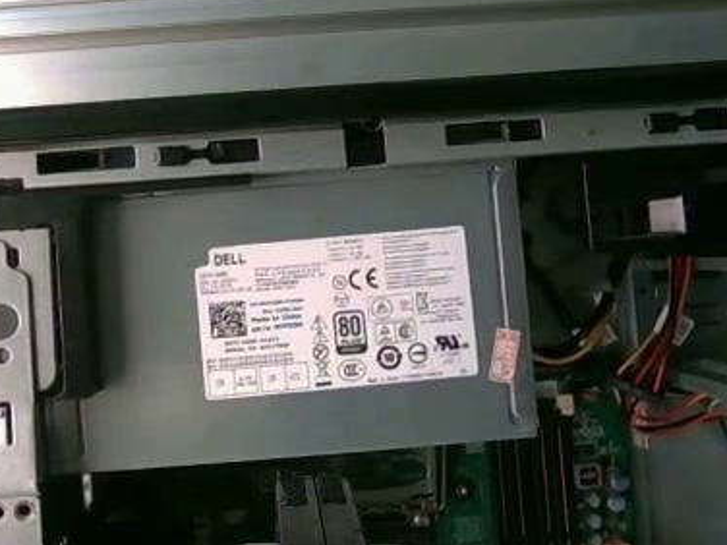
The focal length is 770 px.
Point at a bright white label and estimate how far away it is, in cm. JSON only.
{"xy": [345, 312], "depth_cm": 21.6}
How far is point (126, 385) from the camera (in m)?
0.21
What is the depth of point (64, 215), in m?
0.21
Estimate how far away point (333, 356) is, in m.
0.22
